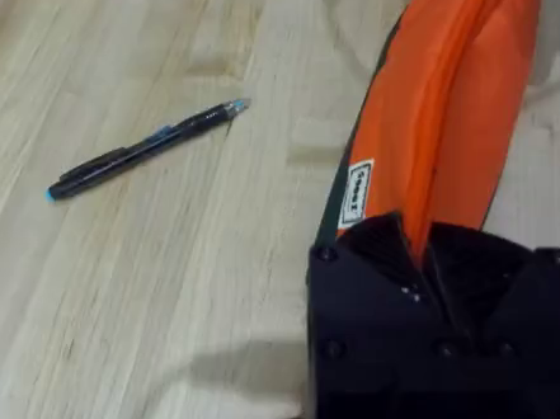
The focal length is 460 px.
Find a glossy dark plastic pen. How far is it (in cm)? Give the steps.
Pixel: (146, 150)
Edges: (47, 194), (249, 102)
Apparent size = √((249 − 47)² + (194 − 102)²) = 222 px
Actual size ≈ 14.7 cm
Distance from the camera = focal length × actual size / apparent size = 460 × 14.7 / 222 = 30.5 cm
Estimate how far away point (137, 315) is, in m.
0.271
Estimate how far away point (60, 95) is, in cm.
34.4
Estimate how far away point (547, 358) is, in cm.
10.7
